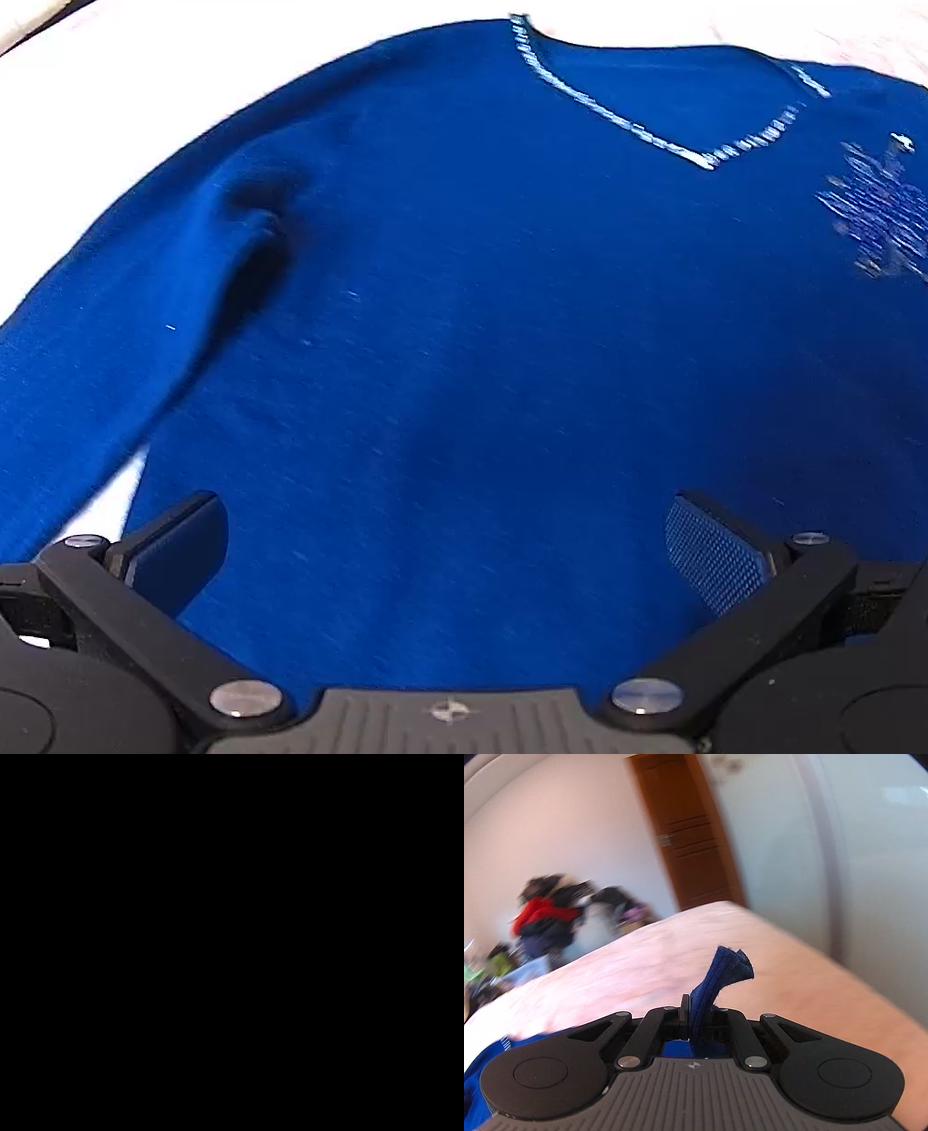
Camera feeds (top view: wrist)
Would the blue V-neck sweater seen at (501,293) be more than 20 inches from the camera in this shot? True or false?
false

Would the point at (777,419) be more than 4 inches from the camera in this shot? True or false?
true

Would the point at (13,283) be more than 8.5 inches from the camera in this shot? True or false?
true

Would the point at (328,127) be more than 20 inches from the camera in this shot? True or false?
false

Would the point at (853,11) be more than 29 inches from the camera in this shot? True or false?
false

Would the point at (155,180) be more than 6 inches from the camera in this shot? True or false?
true

